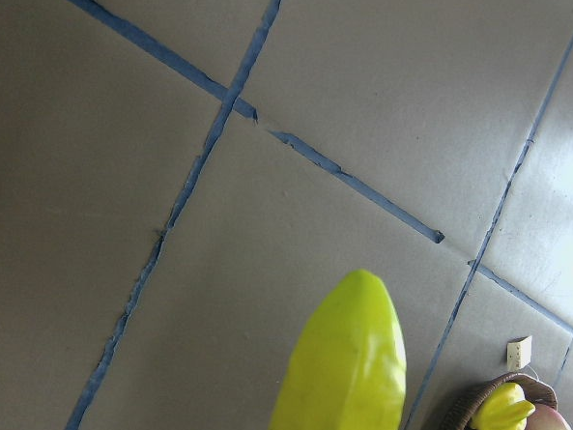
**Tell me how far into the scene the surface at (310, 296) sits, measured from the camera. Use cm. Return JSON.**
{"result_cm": 41.8}

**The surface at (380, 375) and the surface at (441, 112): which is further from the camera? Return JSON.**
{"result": "surface at (441, 112)"}

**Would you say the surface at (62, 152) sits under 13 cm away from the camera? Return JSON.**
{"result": false}

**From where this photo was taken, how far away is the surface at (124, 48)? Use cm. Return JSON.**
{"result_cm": 28.4}

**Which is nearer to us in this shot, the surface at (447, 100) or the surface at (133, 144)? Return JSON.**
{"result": "surface at (133, 144)"}

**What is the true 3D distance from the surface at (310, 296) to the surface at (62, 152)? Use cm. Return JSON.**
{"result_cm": 24.3}

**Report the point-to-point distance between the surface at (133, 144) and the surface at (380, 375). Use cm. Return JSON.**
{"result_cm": 22.6}

